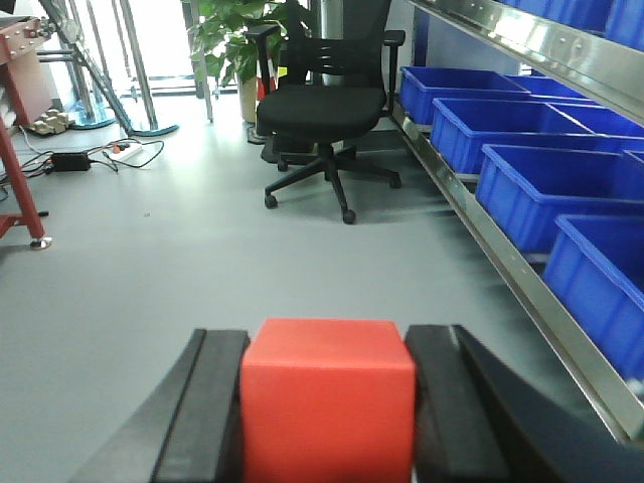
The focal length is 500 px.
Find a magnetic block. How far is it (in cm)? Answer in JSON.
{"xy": [327, 382], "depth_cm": 8.9}
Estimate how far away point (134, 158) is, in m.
2.717
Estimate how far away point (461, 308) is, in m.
1.618
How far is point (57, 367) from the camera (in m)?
1.453
